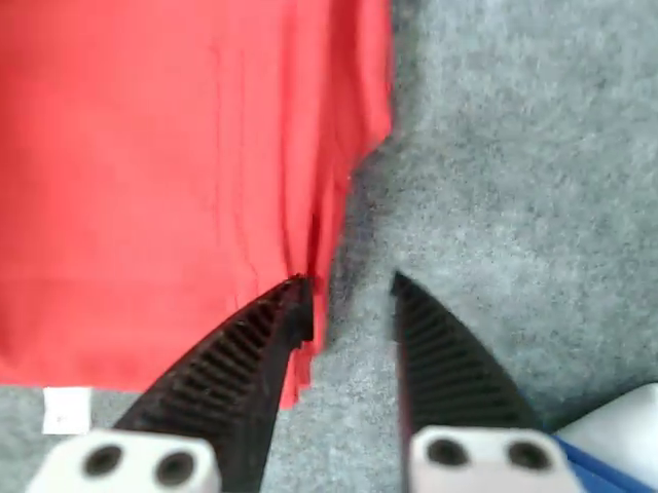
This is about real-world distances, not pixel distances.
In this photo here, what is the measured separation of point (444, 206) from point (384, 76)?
0.045 m

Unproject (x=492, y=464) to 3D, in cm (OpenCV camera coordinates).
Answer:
(2.6, 3.5, 7.2)

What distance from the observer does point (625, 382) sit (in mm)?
170

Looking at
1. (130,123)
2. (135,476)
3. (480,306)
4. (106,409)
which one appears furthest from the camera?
(106,409)

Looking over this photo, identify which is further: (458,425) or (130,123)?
(130,123)

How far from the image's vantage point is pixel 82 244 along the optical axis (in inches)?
5.56

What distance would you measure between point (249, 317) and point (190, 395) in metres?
0.023

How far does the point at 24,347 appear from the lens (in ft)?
0.567

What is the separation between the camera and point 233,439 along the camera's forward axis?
8.0 cm

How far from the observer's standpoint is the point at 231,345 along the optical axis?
9.7 centimetres

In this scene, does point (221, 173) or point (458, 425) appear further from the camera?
point (221, 173)

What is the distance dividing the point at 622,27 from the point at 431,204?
7.2 cm

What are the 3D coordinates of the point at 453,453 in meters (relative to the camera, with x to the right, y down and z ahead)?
(0.021, 0.035, 0.077)

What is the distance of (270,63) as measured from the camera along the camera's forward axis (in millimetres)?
120

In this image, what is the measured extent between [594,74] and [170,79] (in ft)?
0.390

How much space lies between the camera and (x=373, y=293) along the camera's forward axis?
0.161 metres

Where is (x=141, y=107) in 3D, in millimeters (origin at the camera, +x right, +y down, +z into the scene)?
(-49, -35, 125)

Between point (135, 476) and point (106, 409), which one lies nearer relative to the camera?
point (135, 476)

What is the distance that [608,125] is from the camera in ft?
0.456

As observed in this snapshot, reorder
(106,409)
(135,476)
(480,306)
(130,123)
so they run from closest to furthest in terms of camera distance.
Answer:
(135,476) < (130,123) < (480,306) < (106,409)

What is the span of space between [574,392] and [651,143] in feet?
0.300

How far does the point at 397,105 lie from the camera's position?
140 millimetres

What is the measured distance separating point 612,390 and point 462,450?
0.129 m
